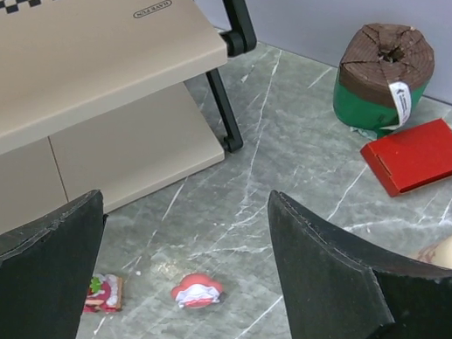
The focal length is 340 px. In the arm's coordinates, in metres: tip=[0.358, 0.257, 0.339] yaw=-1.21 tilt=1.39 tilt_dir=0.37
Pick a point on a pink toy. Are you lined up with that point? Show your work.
Pink toy: pixel (197, 291)
Spot straight below the gripper: (210, 291)
Gap right in the image ≈ -0.014 m
Gap up in the image ≈ -0.001 m
Image right, in the arm's axes = (cos(yaw), sin(yaw)) = (cos(-1.21), sin(-1.21)) = (0.353, -0.936)
Image up, in the arm's axes = (-sin(yaw), cos(yaw)) = (0.936, 0.353)
Move = gap right × image right + gap up × image up = -0.014 × (0.353, -0.936) + (-0.001) × (0.936, 0.353) = (-0.006, 0.013) m
Goal = tip + move = (0.358, 0.257) + (-0.006, 0.013) = (0.352, 0.270) m
Distance to move = √((-0.006)² + 0.013²) = 0.014 m
Lined up (within 0.02 m)? 0.014 < 0.02, so yes
